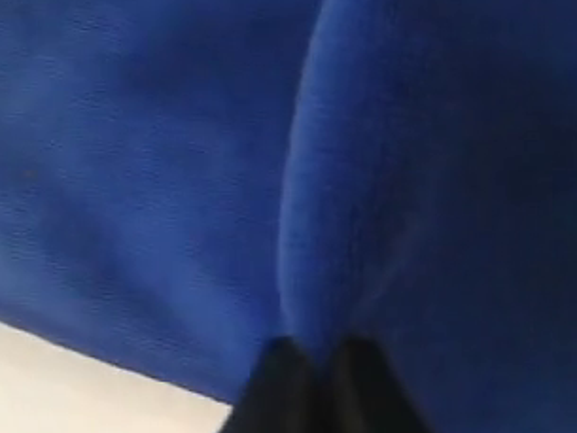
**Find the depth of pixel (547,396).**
about 188 millimetres

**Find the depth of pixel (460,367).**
about 189 millimetres

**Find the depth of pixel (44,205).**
about 215 millimetres

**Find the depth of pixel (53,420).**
about 235 millimetres

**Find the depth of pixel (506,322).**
about 189 millimetres

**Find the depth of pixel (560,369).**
about 188 millimetres

